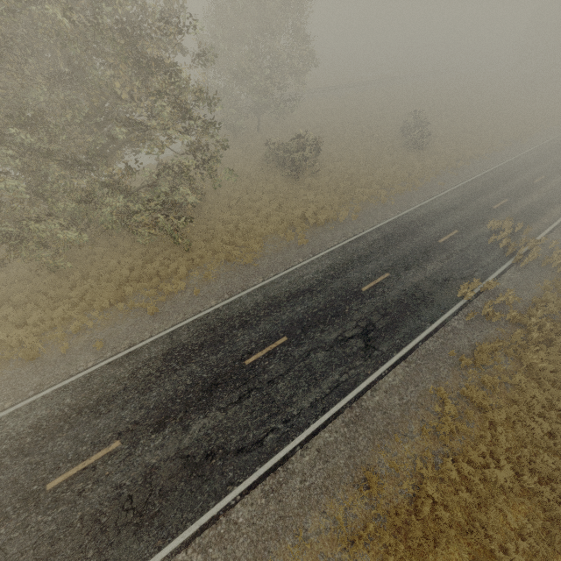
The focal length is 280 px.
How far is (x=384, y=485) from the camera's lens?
30.9 ft

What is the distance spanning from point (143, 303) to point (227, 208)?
9744 millimetres

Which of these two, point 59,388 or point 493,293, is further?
point 493,293

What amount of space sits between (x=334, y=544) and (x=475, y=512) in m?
4.63

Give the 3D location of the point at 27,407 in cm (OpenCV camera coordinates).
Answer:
(-971, 486, 1077)

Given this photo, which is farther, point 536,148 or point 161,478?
point 536,148

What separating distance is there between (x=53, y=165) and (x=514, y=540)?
21992mm

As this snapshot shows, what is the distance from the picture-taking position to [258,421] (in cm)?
1055

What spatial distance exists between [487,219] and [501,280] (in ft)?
20.9

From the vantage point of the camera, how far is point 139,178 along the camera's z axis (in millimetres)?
24109

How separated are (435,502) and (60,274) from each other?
20.7 m

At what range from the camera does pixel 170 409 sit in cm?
1071

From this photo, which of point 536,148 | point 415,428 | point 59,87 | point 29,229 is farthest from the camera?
point 536,148

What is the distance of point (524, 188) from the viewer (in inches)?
942

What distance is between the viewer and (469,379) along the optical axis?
11961mm

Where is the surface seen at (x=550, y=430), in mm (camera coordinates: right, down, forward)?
(10439, 5803, 10828)

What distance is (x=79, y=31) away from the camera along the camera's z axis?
32.0 feet

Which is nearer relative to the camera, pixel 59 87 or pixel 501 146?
pixel 59 87

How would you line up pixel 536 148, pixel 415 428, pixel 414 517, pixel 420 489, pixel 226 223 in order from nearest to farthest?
1. pixel 414 517
2. pixel 420 489
3. pixel 415 428
4. pixel 226 223
5. pixel 536 148

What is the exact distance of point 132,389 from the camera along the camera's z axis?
1125 centimetres

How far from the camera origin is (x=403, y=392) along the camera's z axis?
11688 mm

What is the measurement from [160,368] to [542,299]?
1976 cm
